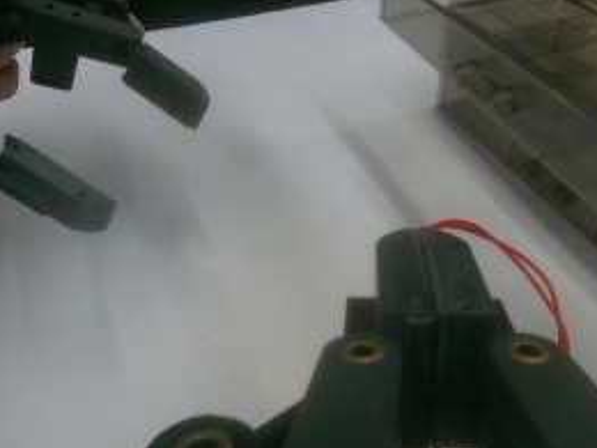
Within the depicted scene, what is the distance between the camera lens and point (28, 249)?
0.28 meters

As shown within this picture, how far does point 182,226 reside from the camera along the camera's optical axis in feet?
0.92

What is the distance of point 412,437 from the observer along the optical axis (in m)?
0.08

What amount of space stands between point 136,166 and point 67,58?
8.3 centimetres

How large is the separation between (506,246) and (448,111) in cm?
12.7

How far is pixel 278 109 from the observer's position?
35.8 centimetres

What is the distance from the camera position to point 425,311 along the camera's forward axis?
0.259 feet

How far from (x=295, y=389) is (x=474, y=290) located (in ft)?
0.46

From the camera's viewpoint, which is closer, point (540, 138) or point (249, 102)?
point (540, 138)

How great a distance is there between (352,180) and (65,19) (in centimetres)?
15.9

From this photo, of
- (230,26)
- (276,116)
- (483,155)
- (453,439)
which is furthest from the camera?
(230,26)

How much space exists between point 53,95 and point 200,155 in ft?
0.45

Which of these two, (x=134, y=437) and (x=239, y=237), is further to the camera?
(x=239, y=237)

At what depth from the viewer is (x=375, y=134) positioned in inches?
13.04

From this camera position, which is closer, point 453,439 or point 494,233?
point 453,439

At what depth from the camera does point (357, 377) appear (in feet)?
0.21

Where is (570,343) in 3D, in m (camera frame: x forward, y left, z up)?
(0.208, -0.122, -0.054)

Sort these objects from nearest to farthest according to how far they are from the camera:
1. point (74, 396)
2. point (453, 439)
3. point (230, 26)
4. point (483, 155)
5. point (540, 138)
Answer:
point (453, 439) → point (540, 138) → point (74, 396) → point (483, 155) → point (230, 26)

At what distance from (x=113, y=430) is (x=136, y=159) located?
0.569ft

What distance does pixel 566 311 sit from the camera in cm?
22.0

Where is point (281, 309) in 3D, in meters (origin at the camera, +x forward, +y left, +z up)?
(0.237, 0.007, -0.040)

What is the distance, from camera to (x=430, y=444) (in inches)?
3.15

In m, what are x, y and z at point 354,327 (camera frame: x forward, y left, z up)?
(0.086, -0.010, -0.018)
